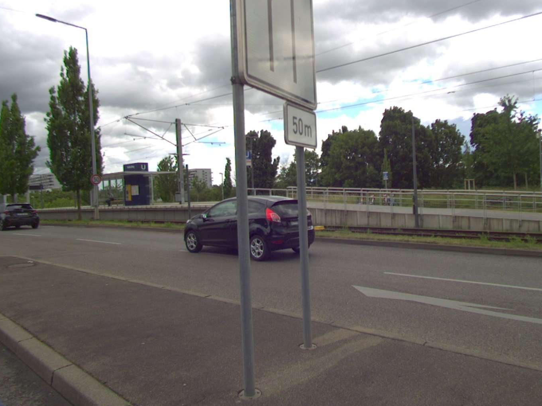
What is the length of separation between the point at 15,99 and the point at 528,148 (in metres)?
39.4

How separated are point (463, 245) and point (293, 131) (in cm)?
789

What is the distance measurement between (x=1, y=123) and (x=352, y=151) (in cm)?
3188

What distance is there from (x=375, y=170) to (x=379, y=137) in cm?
376

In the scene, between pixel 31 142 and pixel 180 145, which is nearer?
pixel 180 145

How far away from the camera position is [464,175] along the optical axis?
39850mm

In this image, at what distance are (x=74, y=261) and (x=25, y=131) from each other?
96.0 feet

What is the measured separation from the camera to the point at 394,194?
17737mm

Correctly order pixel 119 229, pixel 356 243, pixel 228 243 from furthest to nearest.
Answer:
pixel 119 229 → pixel 356 243 → pixel 228 243

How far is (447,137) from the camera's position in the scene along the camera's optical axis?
44.2 metres

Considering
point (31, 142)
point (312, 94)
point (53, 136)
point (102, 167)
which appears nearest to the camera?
point (312, 94)

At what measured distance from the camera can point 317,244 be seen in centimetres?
833

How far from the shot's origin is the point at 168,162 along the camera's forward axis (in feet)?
173

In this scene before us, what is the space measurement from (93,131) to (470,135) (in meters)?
35.3

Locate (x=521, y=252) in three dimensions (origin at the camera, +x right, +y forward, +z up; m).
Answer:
(5.62, 8.68, -1.08)

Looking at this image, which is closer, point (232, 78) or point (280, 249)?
point (232, 78)

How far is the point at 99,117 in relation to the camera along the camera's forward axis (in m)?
27.0

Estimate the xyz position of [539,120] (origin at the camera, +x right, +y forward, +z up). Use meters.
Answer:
(19.37, 27.56, 5.81)

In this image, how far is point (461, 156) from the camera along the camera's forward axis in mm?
40397

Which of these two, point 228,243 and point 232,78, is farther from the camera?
point 228,243

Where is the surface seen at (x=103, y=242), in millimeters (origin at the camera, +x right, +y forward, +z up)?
(-5776, 14152, -1307)

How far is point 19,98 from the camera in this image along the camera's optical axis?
109 feet

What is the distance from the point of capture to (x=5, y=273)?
761cm
